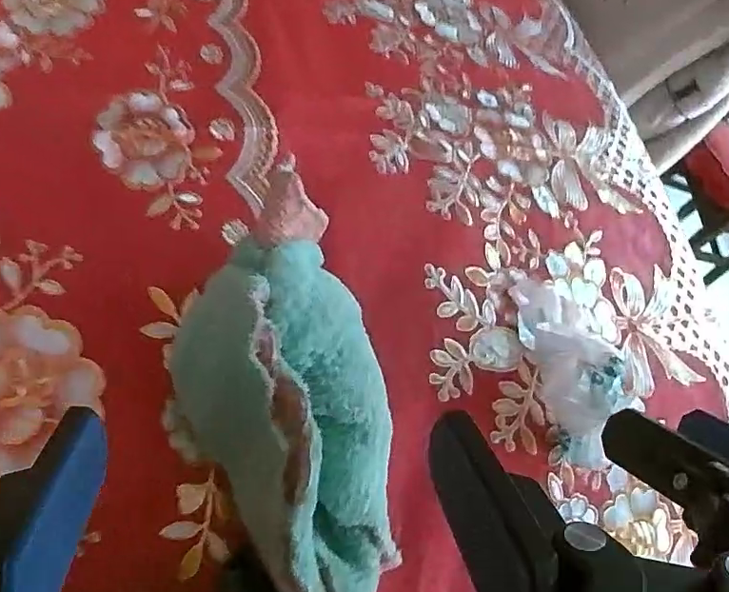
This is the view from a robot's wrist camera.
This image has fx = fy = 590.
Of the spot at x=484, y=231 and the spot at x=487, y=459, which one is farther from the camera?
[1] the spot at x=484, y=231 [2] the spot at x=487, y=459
1
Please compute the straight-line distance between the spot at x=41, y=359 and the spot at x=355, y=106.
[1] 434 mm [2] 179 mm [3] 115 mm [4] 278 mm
2
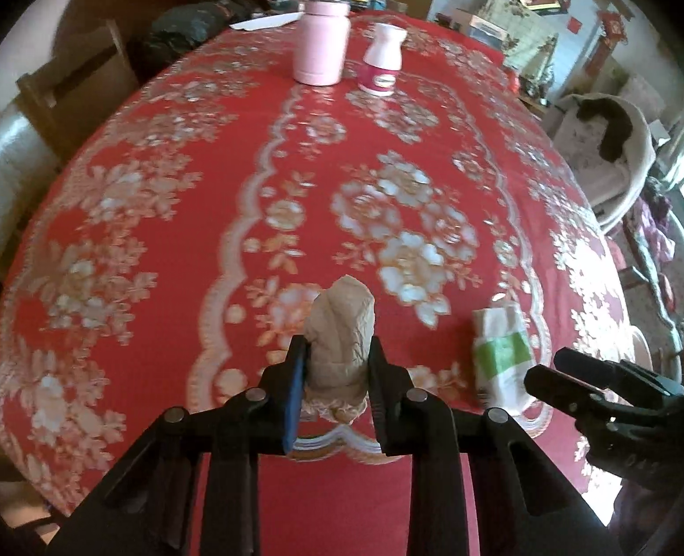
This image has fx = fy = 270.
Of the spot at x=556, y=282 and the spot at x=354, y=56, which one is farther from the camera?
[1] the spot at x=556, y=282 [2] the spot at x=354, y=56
2
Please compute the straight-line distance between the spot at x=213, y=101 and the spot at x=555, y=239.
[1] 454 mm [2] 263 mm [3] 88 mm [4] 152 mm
1
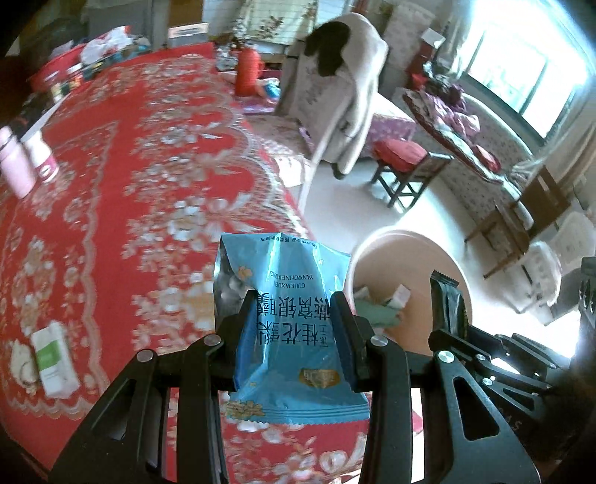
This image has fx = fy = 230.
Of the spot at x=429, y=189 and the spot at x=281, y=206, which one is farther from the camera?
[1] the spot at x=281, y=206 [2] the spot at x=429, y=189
2
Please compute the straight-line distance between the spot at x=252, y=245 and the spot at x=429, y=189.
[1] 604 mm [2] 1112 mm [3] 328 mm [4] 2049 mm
4
